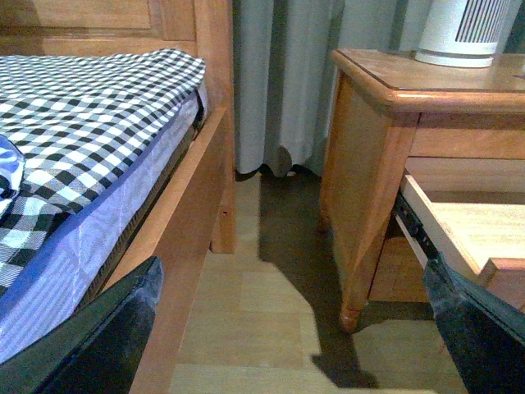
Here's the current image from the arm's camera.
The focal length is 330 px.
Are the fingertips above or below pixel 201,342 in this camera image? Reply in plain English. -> In the camera image, the fingertips are above pixel 201,342.
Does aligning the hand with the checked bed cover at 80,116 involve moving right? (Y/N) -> N
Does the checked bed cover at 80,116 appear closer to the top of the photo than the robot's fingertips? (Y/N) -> Y.
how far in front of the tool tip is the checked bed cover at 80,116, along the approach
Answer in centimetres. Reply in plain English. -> Along where the gripper points, the separation between its tips and the checked bed cover at 80,116 is 21.7 centimetres.
